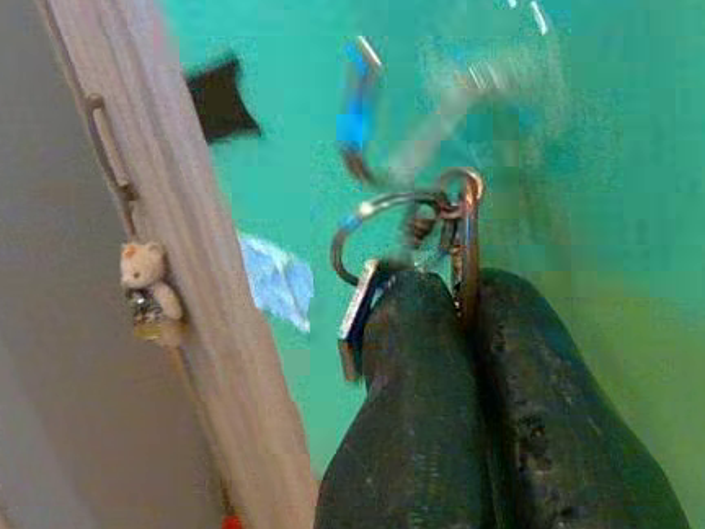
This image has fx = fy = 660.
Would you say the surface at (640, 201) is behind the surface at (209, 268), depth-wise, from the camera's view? nope
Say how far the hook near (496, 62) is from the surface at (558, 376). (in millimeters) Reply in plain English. Best guess: 58 millimetres.
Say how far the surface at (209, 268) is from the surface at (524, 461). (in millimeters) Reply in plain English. My estimate is 432 millimetres.
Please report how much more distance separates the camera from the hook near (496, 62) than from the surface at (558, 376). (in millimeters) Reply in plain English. by 35 millimetres
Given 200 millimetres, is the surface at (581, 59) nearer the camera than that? yep
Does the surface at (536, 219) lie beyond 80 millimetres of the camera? yep
